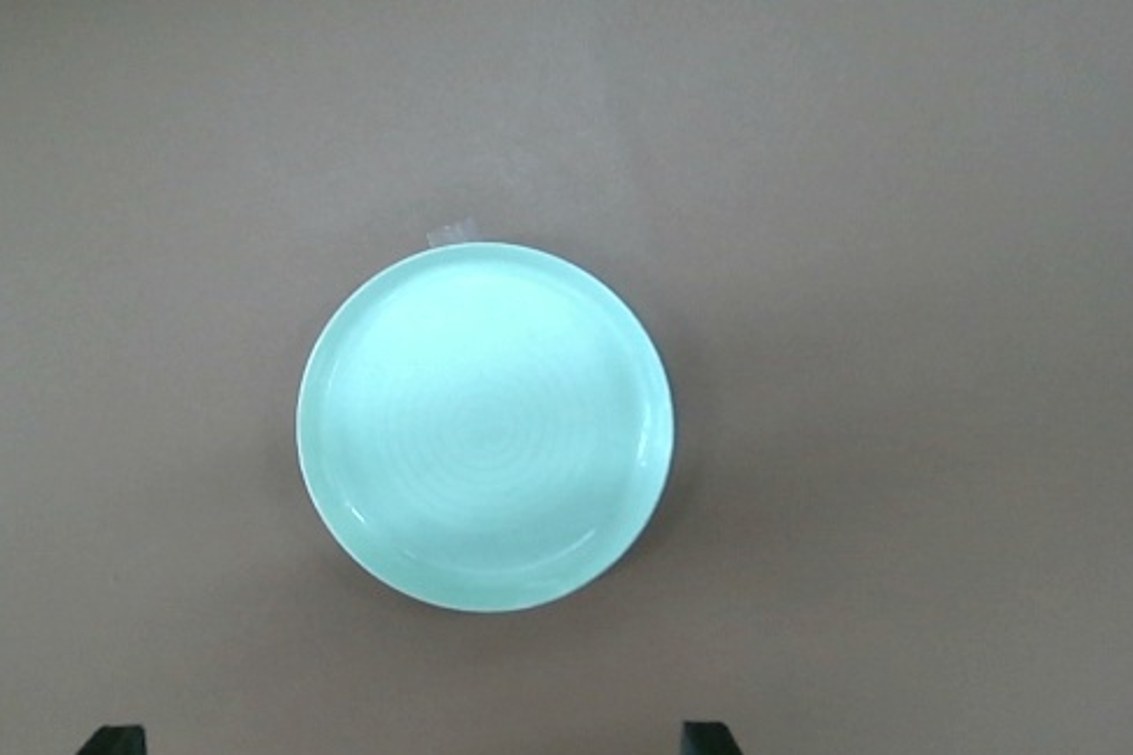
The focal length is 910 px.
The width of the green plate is 18.6 centimetres.
